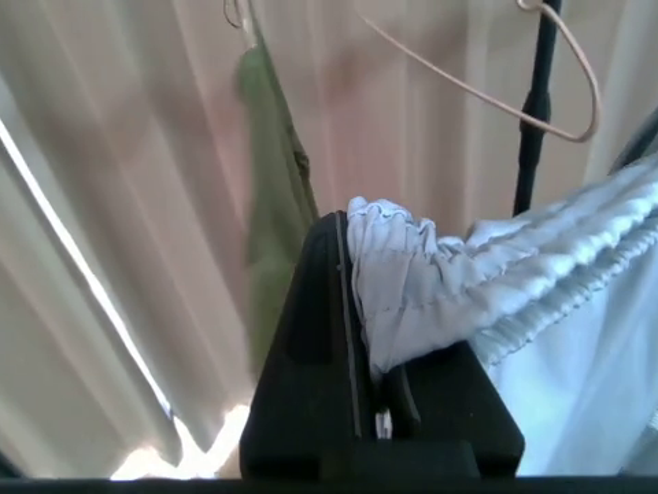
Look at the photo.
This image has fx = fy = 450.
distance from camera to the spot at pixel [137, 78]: 0.562 m
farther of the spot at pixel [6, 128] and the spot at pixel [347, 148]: The spot at pixel [347, 148]
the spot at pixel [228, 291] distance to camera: 0.801 m
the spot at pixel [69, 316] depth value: 0.694 m
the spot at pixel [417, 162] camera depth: 0.833 m
